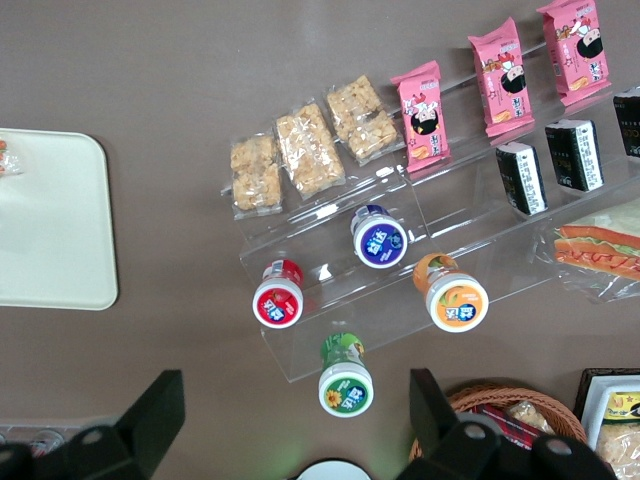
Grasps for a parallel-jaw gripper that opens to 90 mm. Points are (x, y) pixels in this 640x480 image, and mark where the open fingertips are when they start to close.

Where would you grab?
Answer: [[248, 287], [311, 301]]

